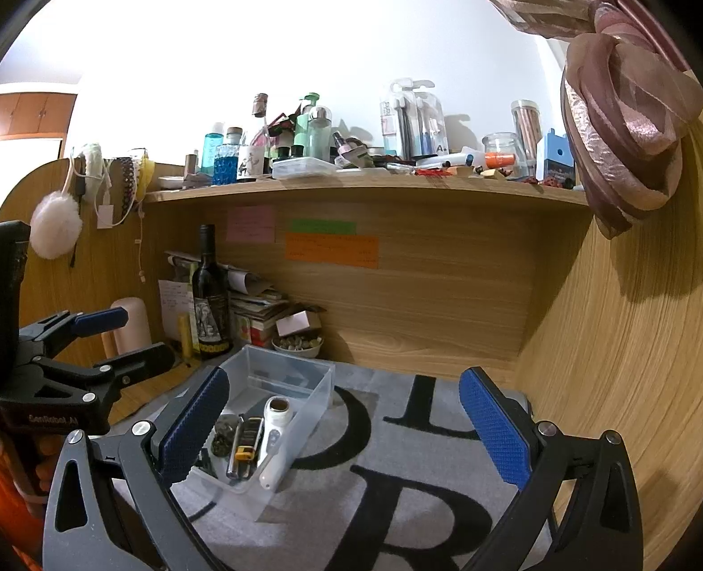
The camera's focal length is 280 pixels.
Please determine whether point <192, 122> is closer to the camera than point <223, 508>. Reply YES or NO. NO
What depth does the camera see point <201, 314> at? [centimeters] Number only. 46.2
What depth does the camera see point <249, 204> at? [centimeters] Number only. 59.0
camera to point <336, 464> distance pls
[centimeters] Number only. 30.1
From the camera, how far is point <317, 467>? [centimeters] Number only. 29.3
